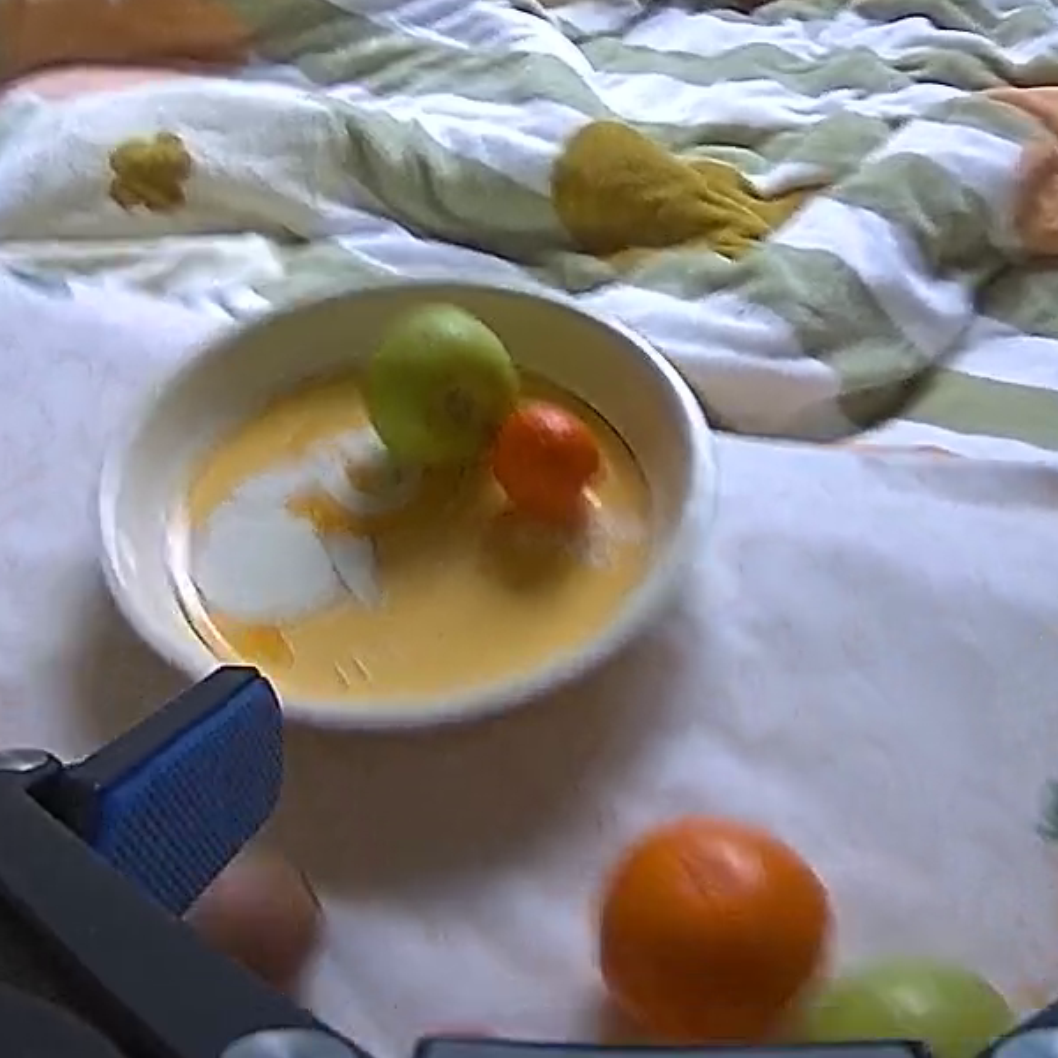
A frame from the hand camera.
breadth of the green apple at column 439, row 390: 4.8 cm
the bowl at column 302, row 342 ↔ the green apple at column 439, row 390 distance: 7.9 cm
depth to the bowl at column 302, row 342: 46.9 cm
